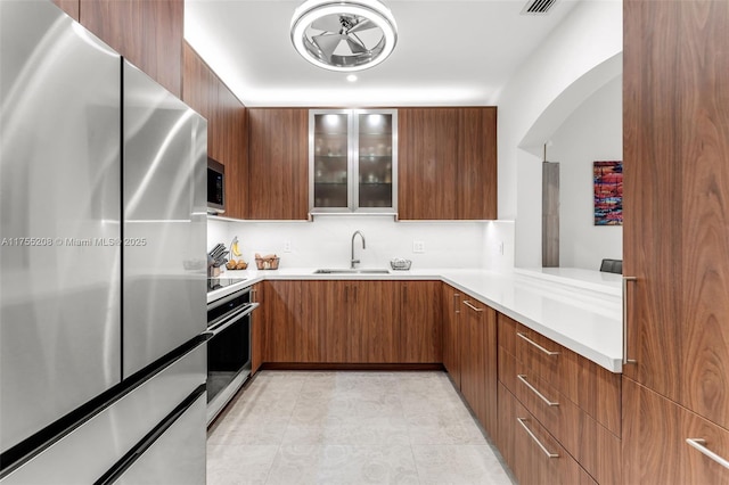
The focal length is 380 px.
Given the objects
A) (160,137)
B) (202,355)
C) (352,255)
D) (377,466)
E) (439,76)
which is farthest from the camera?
(352,255)

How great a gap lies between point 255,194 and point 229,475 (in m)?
2.36

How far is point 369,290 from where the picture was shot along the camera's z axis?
10.8 ft

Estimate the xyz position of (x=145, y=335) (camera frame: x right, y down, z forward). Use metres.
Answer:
(-0.59, 0.25, 1.01)

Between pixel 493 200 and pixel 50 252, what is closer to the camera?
pixel 50 252

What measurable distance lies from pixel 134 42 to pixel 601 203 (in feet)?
12.2

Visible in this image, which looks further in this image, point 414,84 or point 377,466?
point 414,84

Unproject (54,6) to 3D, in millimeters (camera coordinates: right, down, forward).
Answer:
(-582, -443, 709)

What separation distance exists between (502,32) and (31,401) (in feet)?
9.50

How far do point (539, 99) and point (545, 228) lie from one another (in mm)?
1100

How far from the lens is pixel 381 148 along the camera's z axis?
3596 mm

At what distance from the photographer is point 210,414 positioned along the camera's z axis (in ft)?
7.04

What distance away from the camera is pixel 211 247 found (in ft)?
11.1

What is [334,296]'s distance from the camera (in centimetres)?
329

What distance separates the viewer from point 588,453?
1.14 meters

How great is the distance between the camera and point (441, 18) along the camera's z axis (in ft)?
7.65

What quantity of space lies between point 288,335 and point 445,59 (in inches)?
101

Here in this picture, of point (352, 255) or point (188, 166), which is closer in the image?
point (188, 166)

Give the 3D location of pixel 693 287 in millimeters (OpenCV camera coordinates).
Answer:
(681, 93, 784)

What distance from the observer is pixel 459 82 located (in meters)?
3.30

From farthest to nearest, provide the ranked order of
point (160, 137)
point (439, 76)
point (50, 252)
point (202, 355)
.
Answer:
point (439, 76), point (202, 355), point (160, 137), point (50, 252)

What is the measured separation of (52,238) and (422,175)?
3140 millimetres

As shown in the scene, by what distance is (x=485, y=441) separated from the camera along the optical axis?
2178 mm
